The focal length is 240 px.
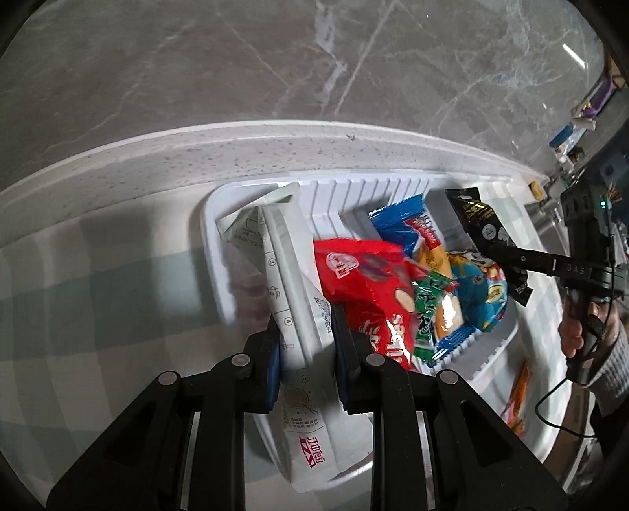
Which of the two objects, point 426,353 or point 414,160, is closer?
point 426,353

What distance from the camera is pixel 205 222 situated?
15.4 centimetres

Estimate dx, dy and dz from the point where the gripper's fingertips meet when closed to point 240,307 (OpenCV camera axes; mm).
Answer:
(-41, -2, 12)

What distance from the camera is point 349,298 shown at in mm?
137

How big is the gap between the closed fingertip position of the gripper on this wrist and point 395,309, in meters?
0.051

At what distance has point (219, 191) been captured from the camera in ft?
0.541

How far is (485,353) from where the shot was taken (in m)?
0.192

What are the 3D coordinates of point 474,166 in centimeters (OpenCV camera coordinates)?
(28.8, -15.0, 32.7)

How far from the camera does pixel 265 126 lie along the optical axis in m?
0.165

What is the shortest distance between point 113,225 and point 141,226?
0.091 ft

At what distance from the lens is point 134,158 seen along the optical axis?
0.417 feet

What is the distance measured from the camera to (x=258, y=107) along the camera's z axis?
0.495 feet

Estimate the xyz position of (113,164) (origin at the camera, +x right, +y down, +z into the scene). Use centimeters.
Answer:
(-13.4, -6.2, 12.0)

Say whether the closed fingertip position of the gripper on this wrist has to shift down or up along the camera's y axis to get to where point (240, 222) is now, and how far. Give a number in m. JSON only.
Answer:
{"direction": "up", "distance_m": 0.055}

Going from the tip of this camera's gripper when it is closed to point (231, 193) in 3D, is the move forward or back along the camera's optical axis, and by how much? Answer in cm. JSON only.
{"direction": "forward", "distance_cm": 3.9}

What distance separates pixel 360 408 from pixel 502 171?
58.8cm

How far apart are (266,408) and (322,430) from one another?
49mm

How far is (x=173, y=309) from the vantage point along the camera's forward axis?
0.151 metres

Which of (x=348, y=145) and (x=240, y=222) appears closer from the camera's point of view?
(x=240, y=222)

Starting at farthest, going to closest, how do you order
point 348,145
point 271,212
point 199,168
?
point 348,145
point 199,168
point 271,212

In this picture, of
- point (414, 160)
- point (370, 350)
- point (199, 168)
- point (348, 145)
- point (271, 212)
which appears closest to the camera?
point (370, 350)

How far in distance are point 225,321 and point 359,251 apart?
98 mm

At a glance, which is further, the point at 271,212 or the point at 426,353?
the point at 426,353

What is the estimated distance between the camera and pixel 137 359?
4.99 inches

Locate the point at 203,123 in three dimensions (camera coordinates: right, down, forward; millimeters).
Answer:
(-74, -93, 145)

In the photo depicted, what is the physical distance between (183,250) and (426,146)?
0.275m

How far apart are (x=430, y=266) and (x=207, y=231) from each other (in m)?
0.178
